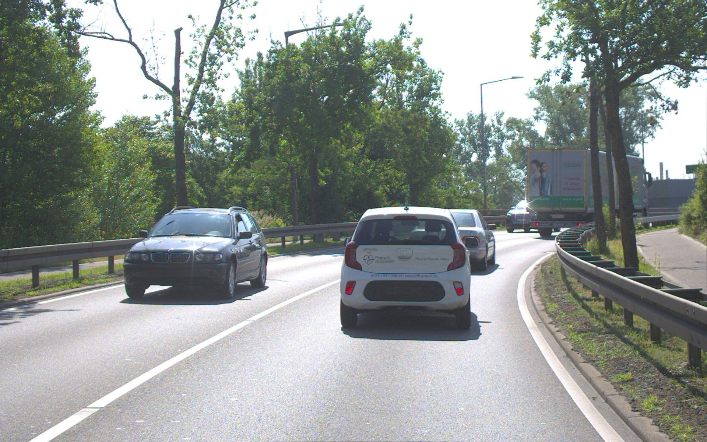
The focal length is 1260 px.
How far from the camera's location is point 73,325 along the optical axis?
50.9 feet

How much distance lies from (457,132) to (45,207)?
34.4 m

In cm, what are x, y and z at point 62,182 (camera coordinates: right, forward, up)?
(-808, 3528, 96)

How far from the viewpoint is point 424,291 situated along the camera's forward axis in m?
14.7

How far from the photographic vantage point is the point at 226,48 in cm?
3340

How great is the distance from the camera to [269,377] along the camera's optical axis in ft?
35.9

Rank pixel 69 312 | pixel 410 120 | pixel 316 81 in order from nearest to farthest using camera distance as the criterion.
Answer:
pixel 69 312 < pixel 316 81 < pixel 410 120

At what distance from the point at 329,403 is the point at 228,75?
2471cm

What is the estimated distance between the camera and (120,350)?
509 inches

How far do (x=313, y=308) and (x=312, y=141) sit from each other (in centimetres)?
2733

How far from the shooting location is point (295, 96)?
41941 millimetres

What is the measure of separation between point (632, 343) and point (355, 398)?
146 inches

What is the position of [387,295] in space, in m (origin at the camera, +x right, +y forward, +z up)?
(0.41, 14.25, -0.88)

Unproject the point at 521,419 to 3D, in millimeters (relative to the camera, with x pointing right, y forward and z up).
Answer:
(1192, 8838, -1414)

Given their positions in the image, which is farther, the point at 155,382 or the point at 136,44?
the point at 136,44

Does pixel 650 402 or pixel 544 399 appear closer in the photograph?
pixel 650 402

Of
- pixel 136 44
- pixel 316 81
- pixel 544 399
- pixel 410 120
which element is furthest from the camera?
pixel 410 120

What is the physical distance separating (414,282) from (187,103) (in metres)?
19.0

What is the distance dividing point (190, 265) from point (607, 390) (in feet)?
36.6

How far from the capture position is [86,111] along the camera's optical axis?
1373 inches

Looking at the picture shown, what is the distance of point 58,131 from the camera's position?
33968 mm

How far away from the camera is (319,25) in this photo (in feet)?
149

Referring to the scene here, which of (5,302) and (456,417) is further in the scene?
(5,302)
